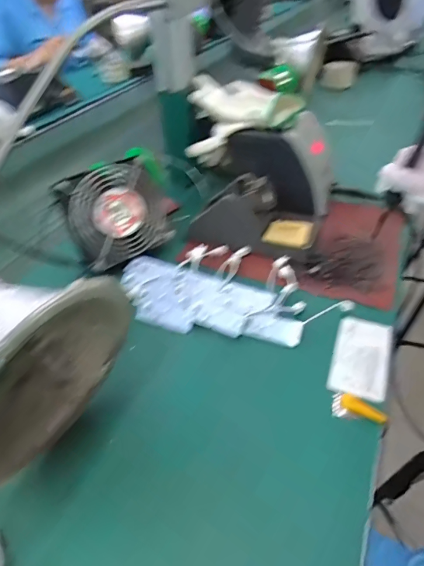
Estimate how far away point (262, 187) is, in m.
0.522
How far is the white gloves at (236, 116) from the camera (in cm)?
61.0
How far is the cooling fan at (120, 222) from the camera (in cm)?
51.9
